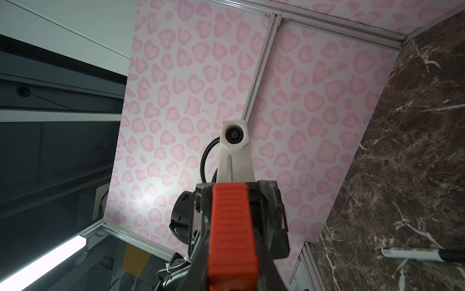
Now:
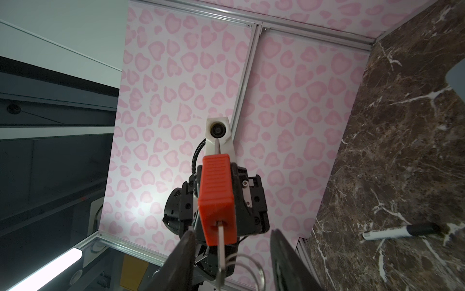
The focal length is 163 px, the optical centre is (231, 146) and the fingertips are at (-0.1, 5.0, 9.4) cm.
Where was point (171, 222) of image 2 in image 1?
[177, 227]
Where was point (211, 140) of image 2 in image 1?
[226, 145]
